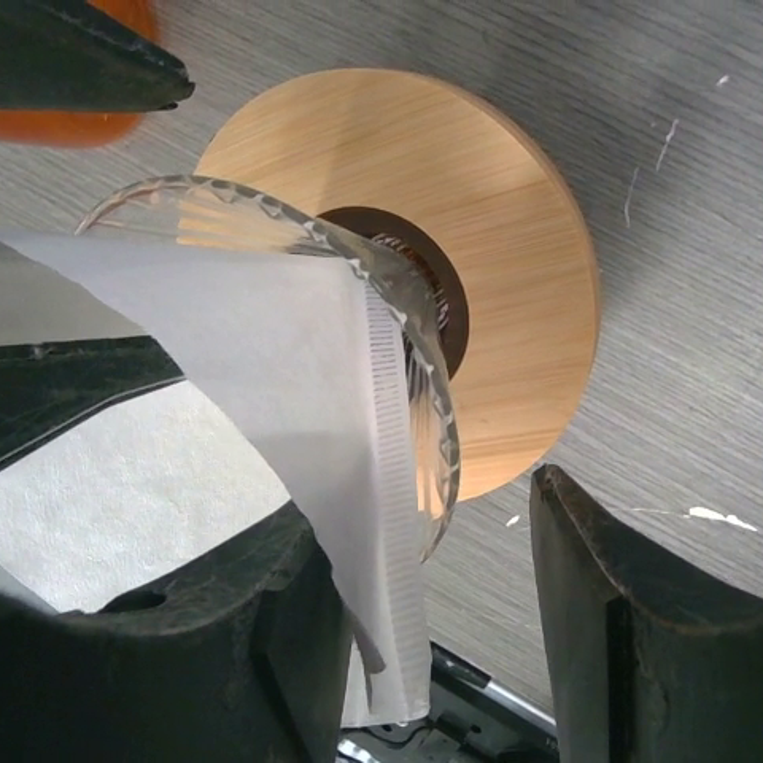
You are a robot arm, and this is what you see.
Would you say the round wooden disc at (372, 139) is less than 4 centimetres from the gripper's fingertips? No
